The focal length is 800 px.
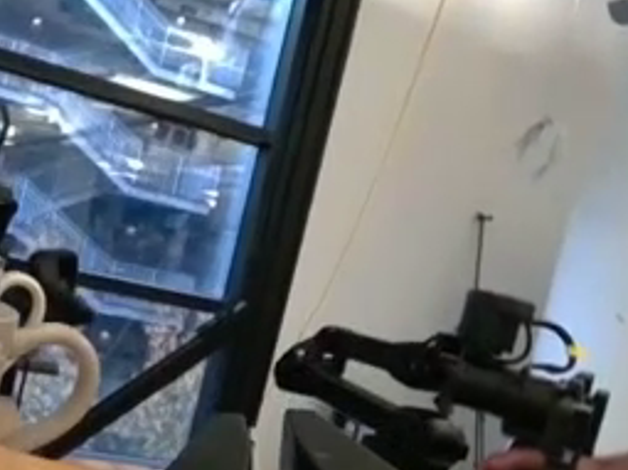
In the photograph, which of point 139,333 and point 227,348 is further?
point 139,333

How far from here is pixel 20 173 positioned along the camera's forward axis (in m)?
3.315

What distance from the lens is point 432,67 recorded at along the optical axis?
3.461m

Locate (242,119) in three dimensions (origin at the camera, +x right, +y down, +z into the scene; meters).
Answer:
(-0.336, -0.518, 3.650)

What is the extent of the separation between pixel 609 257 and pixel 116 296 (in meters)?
2.006

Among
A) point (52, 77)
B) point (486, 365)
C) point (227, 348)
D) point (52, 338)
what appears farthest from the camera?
point (52, 77)

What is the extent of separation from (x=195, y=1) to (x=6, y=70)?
2.869 ft

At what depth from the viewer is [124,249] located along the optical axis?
11.581 feet

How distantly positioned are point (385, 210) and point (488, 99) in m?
0.628

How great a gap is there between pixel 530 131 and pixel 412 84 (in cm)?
53.0

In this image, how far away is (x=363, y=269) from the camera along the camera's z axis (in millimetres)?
3426

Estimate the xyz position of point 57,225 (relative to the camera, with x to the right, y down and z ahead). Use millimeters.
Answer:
(-1127, -46, 3393)

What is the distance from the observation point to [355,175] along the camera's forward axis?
133.87 inches

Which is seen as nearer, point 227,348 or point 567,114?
point 227,348

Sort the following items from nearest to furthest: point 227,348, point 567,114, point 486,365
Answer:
point 227,348 < point 486,365 < point 567,114

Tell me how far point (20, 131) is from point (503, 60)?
2.041 metres

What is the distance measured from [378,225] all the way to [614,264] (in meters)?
0.898

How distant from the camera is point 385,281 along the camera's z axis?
3456 millimetres

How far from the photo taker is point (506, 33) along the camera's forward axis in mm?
3532

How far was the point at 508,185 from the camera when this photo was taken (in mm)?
3557

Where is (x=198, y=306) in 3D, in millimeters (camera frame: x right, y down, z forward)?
(-545, 332, 3658)

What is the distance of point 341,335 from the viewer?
1.084m
